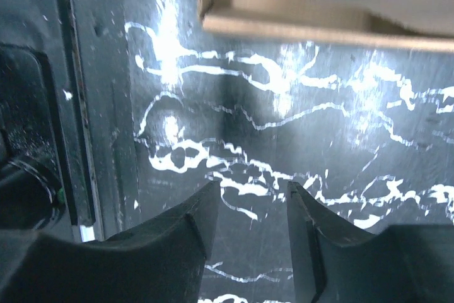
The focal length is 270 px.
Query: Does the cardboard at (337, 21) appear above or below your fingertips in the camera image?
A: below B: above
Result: B
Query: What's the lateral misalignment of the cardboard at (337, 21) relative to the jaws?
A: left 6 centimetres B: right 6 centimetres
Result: B
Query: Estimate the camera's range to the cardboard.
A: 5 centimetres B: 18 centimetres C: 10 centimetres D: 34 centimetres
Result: B
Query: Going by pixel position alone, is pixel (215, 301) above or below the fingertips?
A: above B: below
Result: B
